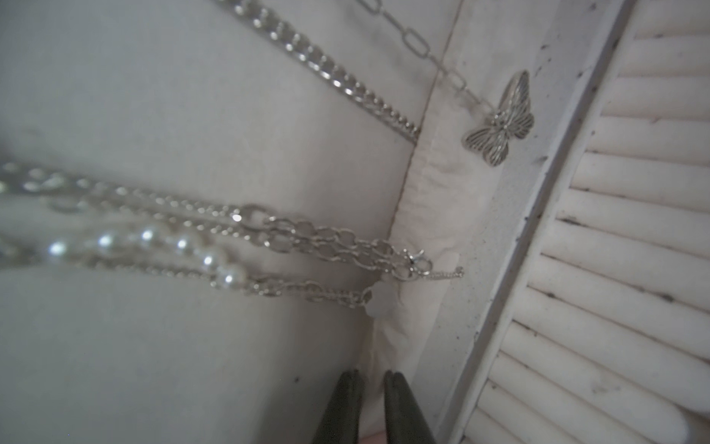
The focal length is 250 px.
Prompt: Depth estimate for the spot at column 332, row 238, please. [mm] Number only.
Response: 71

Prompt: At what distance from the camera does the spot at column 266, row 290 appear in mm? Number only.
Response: 63

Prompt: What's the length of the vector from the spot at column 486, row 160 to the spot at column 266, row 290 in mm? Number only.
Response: 86

